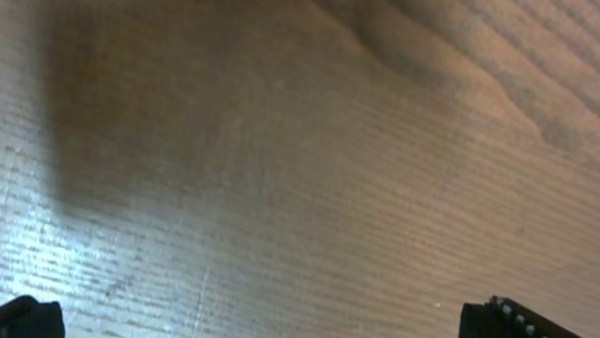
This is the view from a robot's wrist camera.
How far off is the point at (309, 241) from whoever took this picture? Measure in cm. 17.7 cm
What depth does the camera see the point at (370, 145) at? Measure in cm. 17.6 cm
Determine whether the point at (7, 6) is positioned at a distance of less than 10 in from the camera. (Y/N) Y
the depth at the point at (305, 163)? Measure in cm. 16.9 cm
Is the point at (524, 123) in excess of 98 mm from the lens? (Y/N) Y
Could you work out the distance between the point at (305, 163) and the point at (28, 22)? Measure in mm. 102 mm
